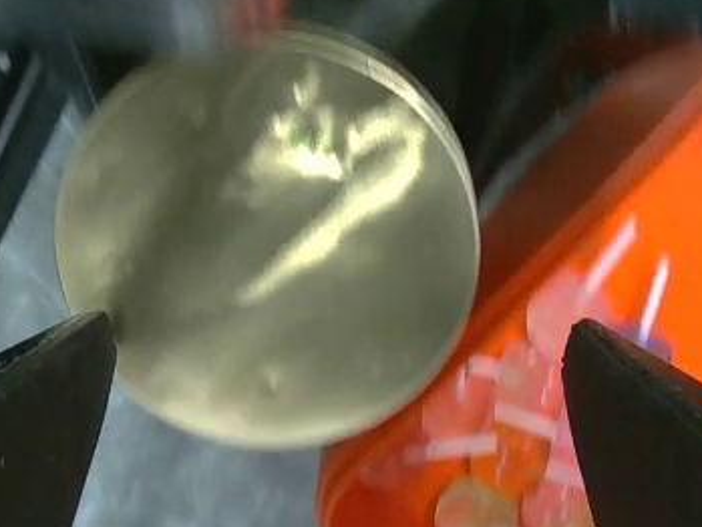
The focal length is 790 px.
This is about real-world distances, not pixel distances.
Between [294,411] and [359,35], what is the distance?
0.331 ft

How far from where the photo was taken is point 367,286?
0.506 feet

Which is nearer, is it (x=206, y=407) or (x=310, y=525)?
(x=206, y=407)

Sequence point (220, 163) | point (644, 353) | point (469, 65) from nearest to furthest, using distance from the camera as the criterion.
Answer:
point (644, 353) → point (220, 163) → point (469, 65)

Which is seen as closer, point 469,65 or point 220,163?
point 220,163

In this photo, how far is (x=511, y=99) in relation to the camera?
5.90 inches

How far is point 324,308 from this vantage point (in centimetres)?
15.5

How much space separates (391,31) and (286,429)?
10.6 centimetres

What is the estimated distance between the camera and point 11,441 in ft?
0.362

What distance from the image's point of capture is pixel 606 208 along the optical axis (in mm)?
161

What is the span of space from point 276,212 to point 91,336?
0.041m

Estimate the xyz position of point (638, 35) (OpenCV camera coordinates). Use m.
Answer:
(0.042, -0.033, 0.113)

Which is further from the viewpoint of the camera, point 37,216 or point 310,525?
point 310,525

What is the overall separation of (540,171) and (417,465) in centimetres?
9.1

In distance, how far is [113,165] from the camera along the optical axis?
148 mm

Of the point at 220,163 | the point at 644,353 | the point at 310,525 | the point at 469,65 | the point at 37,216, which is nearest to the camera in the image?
the point at 644,353

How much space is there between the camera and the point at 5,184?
0.219 metres

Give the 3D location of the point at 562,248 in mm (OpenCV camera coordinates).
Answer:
(44, -3, 165)

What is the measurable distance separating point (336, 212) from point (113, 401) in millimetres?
119

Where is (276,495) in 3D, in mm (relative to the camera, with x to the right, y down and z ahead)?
(-23, 70, 242)

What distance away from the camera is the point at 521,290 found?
0.551ft

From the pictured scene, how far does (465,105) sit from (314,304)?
6.6 centimetres

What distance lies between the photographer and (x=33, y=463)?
0.388 ft
